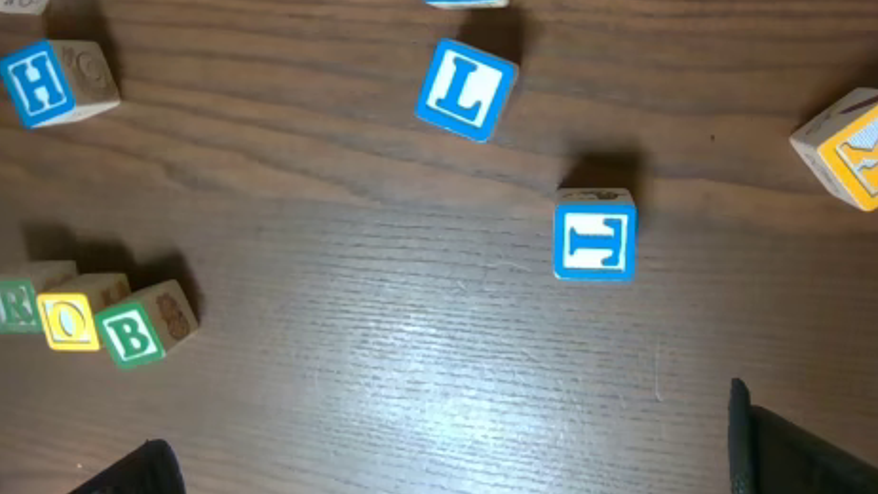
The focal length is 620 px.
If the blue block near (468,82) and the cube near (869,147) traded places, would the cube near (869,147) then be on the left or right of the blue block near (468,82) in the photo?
left
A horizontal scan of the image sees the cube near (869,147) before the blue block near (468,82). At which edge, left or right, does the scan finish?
left
